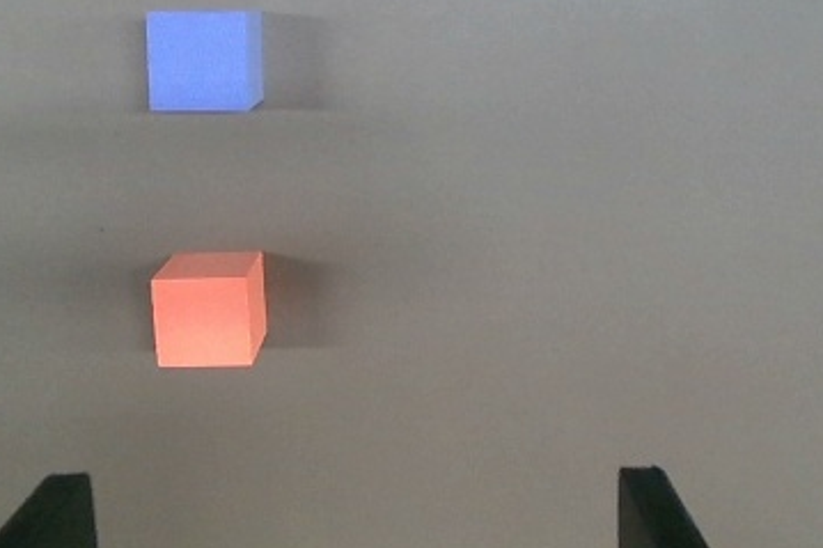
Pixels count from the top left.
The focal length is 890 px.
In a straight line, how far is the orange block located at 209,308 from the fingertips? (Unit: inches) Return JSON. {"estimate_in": 16.6}
